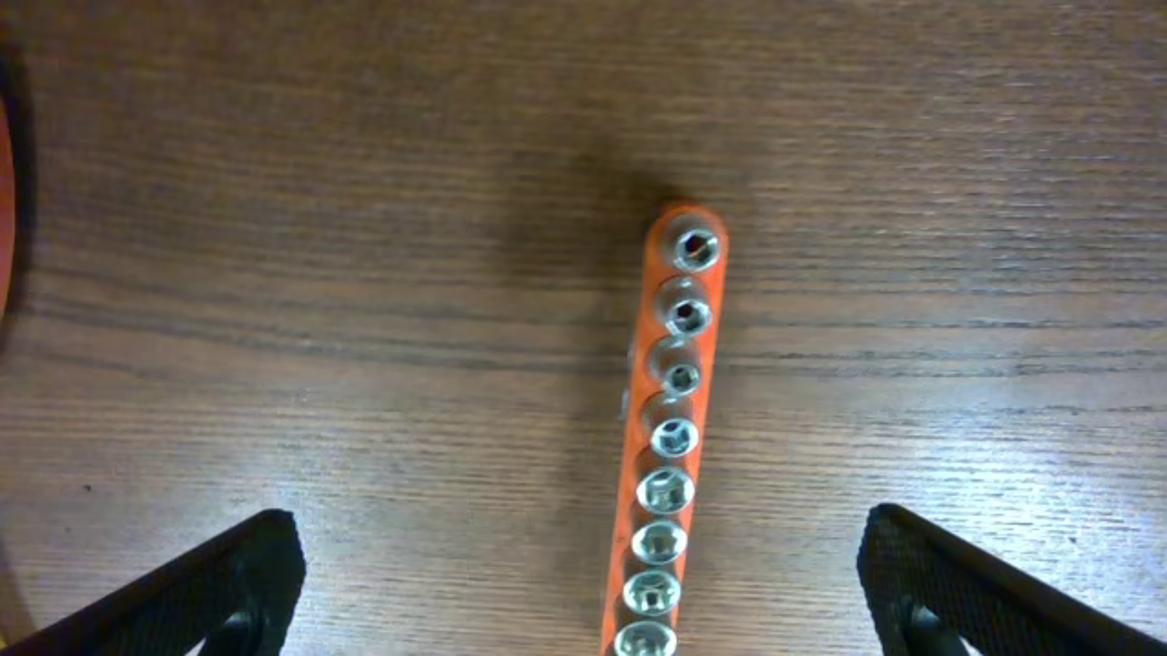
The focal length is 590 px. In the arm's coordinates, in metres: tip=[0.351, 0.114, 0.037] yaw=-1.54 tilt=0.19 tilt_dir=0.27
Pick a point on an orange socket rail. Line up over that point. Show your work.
Orange socket rail: at (686, 243)
Spot straight below the gripper: (590, 417)
Offset right in the image ≈ 0.018 m
Offset up in the image ≈ 0.043 m
Image right, in the arm's axes = (cos(yaw), sin(yaw)) = (cos(-1.54), sin(-1.54)) = (0.031, -1.000)
Image up, in the arm's axes = (-sin(yaw), cos(yaw)) = (1.000, 0.031)
Move = offset right × image right + offset up × image up = 0.018 × (0.031, -1.000) + 0.043 × (1.000, 0.031) = (0.044, -0.017) m
Target = tip + move = (0.351, 0.114) + (0.044, -0.017) = (0.395, 0.097) m
Length of the move = √(0.044² + (-0.017)²) = 0.047 m
Lined up already (within 0.02 m)? 0.047 ≥ 0.02, so no
